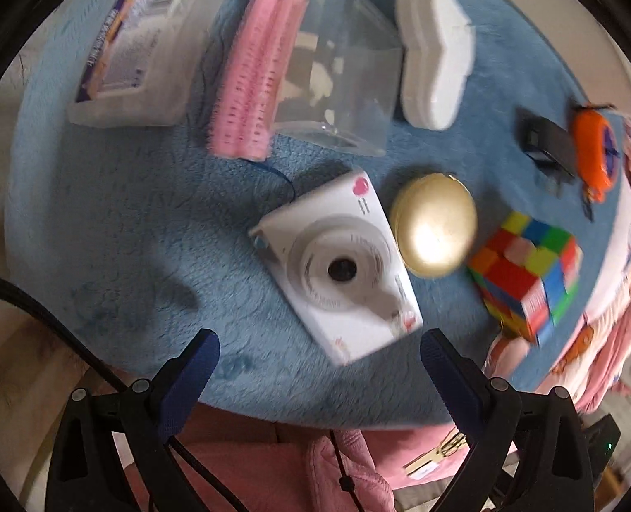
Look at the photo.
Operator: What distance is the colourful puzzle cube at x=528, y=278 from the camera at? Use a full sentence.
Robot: From where the picture was taken, the colourful puzzle cube at x=528, y=278 is about 9.7 cm away.
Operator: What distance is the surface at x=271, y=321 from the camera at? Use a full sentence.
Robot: From where the picture was taken, the surface at x=271, y=321 is about 11.2 cm away.
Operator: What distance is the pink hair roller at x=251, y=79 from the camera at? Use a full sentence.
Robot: From where the picture was taken, the pink hair roller at x=251, y=79 is about 7.1 cm away.
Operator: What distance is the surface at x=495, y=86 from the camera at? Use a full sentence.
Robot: From where the picture was taken, the surface at x=495, y=86 is about 10.2 cm away.
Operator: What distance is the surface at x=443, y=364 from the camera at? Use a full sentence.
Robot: From where the picture was taken, the surface at x=443, y=364 is about 8.3 cm away.
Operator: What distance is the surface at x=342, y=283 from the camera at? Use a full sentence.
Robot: From where the picture was taken, the surface at x=342, y=283 is about 10.2 cm away.
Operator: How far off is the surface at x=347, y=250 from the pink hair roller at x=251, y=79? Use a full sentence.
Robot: Going straight from the pink hair roller at x=251, y=79 to the surface at x=347, y=250 covers 7.4 cm.
